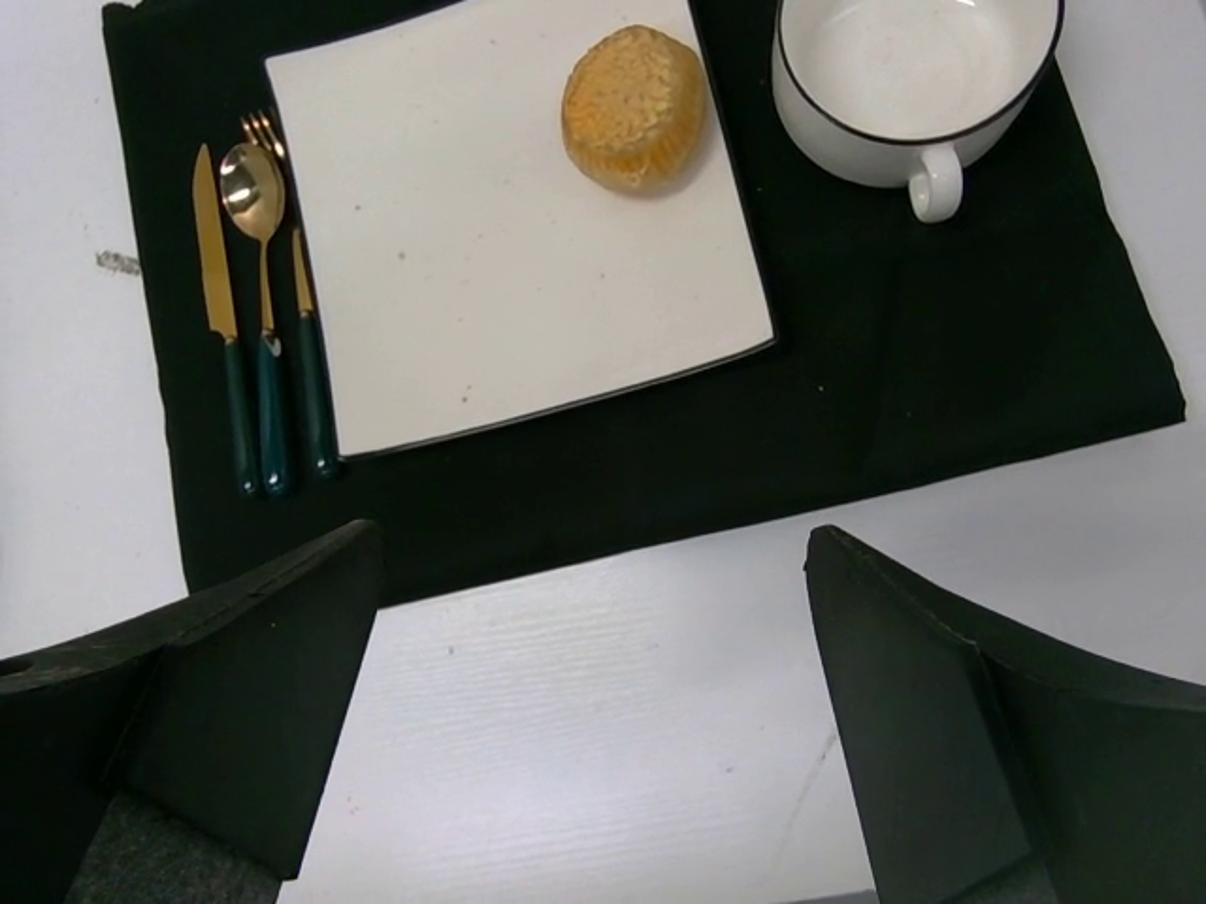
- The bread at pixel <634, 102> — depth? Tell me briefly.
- About 307 millimeters.
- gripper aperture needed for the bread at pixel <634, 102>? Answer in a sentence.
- It's about 61 millimeters across.
